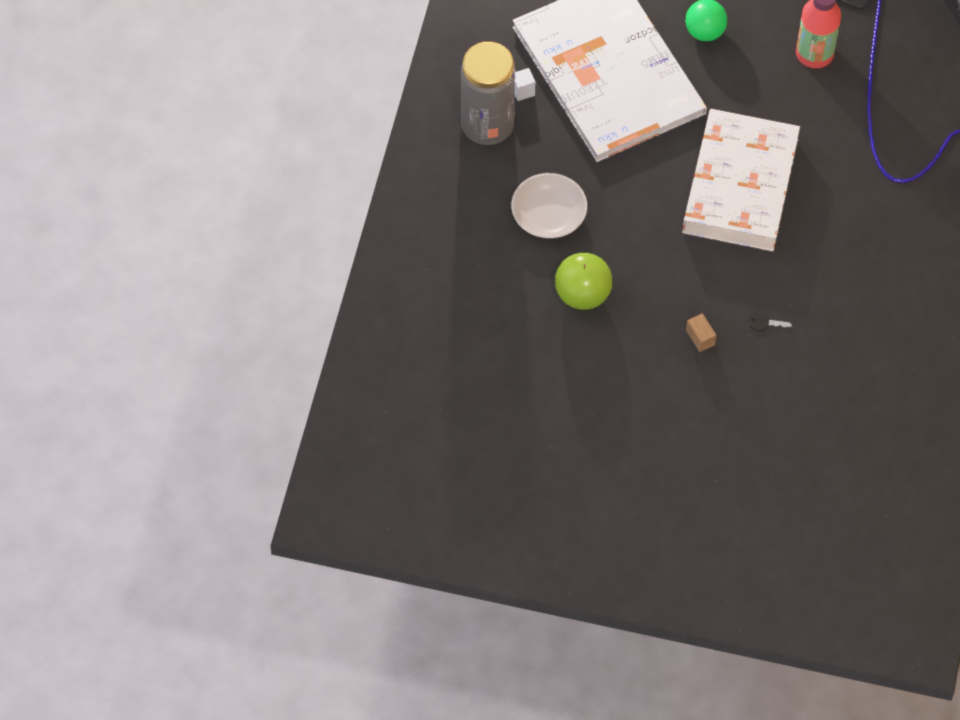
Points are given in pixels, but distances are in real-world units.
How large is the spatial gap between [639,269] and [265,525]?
2.956 feet

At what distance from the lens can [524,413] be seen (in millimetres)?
3942

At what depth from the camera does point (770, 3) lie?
4247 mm

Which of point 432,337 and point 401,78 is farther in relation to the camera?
point 401,78

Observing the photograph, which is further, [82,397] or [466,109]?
[82,397]

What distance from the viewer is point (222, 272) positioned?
4.874 metres

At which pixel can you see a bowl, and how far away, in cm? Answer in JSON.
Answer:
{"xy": [549, 205], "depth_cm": 408.5}

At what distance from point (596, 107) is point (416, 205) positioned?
0.283m

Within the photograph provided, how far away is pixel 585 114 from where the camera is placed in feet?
13.573

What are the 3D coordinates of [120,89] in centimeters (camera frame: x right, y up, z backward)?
(-59.1, 44.5, -503.8)

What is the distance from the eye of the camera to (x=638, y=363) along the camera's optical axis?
13.048ft

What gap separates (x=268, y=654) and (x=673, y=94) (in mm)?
1068

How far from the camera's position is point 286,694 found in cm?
453.4

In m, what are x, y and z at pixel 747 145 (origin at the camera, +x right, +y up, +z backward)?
(0.358, 0.287, -4.096)

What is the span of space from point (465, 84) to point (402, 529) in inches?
23.78

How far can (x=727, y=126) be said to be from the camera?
4.110 m

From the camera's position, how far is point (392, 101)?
198.01 inches

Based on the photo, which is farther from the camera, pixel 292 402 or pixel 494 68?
pixel 292 402

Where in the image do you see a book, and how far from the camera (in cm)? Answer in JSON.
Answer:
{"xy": [741, 180], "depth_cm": 407.0}
